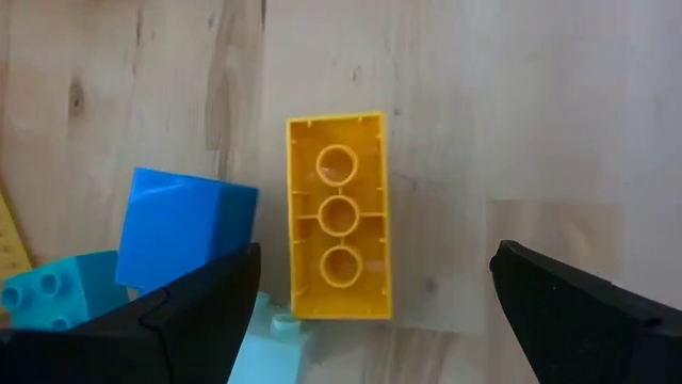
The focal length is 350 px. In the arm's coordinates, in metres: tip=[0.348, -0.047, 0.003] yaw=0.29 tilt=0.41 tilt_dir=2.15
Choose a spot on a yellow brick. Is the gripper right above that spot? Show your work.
Yellow brick: pixel (339, 219)
Where the gripper would land: (376, 255)
Offset right in the picture ≈ -0.012 m
Offset up in the picture ≈ 0.011 m
Picture right, in the arm's axes = (cos(yaw), sin(yaw)) = (cos(0.29), sin(0.29)) = (0.958, 0.286)
Picture up, in the arm's axes = (-sin(yaw), cos(yaw)) = (-0.286, 0.958)
Move = offset right × picture right + offset up × picture up = -0.012 × (0.958, 0.286) + 0.011 × (-0.286, 0.958) = (-0.015, 0.007) m
New position = tip + move = (0.348, -0.047) + (-0.015, 0.007) = (0.333, -0.040) m
Length of the move = √((-0.015)² + 0.007²) = 0.017 m
Lined up (within 0.02 m)? 0.017 < 0.02, so yes
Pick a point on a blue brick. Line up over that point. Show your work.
Blue brick: pixel (181, 229)
Where the gripper would land: (376, 255)
Offset right in the picture ≈ -0.060 m
Offset up in the picture ≈ 0.009 m
Picture right, in the arm's axes = (cos(yaw), sin(yaw)) = (cos(0.29), sin(0.29)) = (0.958, 0.286)
Picture up, in the arm's axes = (-sin(yaw), cos(yaw)) = (-0.286, 0.958)
Move = offset right × picture right + offset up × picture up = -0.060 × (0.958, 0.286) + 0.009 × (-0.286, 0.958) = (-0.060, -0.009) m
New position = tip + move = (0.348, -0.047) + (-0.060, -0.009) = (0.288, -0.056) m
Length of the move = √((-0.060)² + (-0.009)²) = 0.061 m
Already lined up (within 0.02 m)? 0.061 ≥ 0.02, so no
